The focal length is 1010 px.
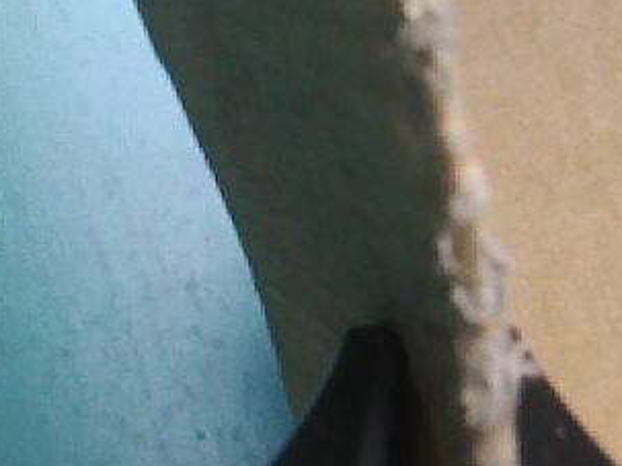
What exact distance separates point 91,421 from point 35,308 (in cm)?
3.7

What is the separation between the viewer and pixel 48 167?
1.057 feet

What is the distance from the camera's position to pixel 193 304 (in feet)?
1.01

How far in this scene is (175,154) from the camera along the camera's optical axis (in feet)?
1.07

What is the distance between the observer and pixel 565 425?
0.09 m

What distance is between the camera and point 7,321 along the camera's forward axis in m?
0.30

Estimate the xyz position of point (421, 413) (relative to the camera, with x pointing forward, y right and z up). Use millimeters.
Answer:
(103, 11, -18)

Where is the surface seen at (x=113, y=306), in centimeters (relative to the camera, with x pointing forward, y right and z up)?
(30.6, -5.6, -2.1)

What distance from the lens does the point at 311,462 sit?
0.09 m

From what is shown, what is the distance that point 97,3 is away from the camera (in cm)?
34.7

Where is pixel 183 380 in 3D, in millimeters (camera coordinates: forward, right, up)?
(298, -35, -41)

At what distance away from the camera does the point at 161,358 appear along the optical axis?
0.986 ft

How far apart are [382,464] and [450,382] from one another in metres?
0.01

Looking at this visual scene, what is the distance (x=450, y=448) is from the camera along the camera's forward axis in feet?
0.32
